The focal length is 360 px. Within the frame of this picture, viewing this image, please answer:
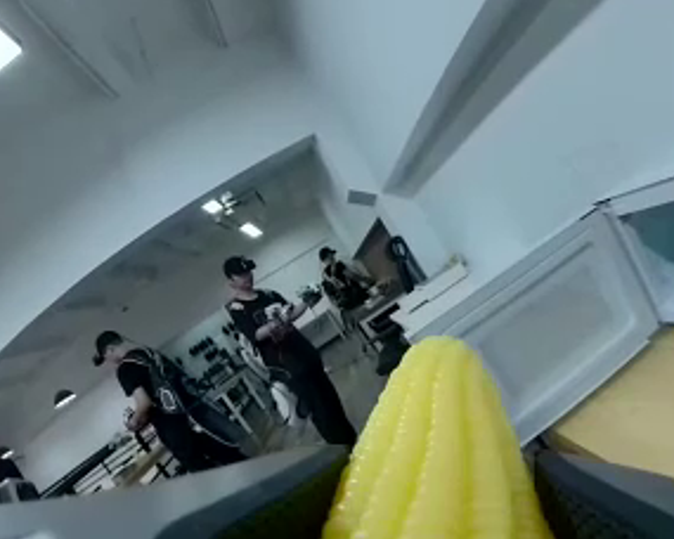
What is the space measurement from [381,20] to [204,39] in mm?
2179

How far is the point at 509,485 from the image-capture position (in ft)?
0.23

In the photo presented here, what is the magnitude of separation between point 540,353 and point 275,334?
7.349 feet

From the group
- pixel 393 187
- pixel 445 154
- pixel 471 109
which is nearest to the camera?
pixel 471 109

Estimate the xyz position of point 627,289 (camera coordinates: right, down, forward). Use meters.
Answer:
(0.444, 0.028, 0.431)

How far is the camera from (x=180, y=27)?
2.50 meters

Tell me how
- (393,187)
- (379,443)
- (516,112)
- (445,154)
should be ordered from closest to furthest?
1. (379,443)
2. (516,112)
3. (445,154)
4. (393,187)

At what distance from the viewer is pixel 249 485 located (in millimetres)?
67

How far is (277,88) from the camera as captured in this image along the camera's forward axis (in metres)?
2.67

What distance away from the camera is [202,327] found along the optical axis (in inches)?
213.06

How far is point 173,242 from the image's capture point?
5439 mm

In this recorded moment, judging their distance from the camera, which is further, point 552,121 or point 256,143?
point 256,143

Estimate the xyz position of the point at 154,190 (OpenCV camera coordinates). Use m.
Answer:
(-1.338, -0.567, 2.610)

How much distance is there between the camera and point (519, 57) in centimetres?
86.5

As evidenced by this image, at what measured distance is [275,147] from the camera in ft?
8.62

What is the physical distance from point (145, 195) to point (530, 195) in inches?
100.98

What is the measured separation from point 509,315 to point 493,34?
2.910 ft

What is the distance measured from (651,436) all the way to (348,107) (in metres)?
2.28

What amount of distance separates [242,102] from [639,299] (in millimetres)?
2846

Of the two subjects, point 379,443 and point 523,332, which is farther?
point 523,332

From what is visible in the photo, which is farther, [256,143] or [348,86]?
[256,143]

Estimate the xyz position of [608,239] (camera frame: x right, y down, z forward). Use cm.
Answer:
(40.3, -5.0, 43.4)

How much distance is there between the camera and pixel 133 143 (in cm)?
264.8
